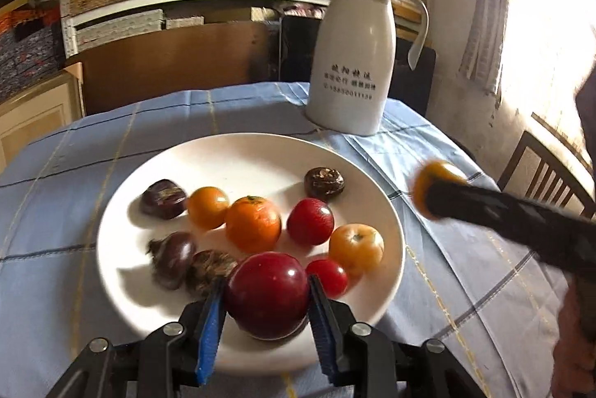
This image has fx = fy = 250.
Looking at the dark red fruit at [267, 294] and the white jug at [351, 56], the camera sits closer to the dark red fruit.
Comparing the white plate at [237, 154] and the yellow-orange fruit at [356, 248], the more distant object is the white plate.
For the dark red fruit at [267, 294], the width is 4 cm.
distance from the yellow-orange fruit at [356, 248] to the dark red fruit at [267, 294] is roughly 10 cm
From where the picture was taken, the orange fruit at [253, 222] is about 18 cm away.
